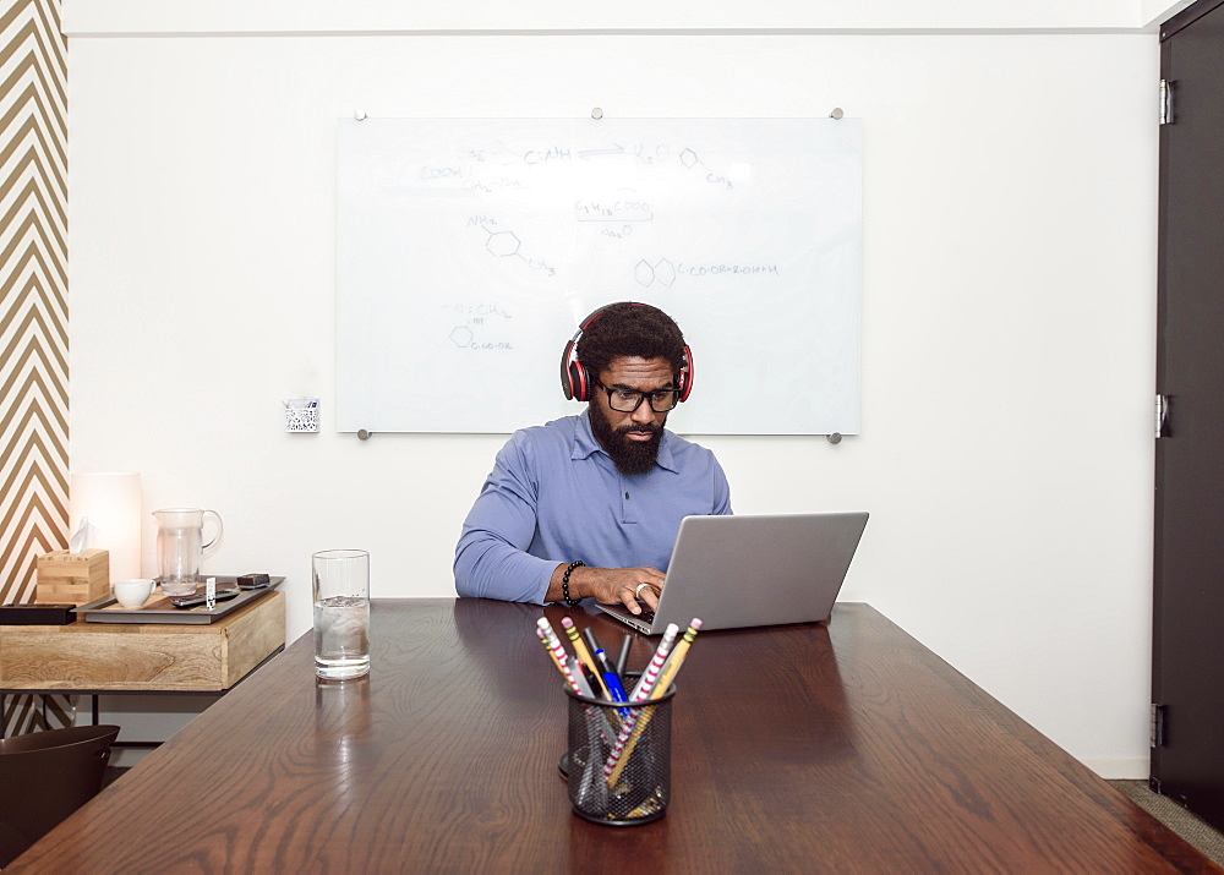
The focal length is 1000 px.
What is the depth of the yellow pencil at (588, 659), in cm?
100.6
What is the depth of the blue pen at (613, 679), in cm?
101.3
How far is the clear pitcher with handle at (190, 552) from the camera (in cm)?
271.7
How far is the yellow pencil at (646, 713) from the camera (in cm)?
94.7
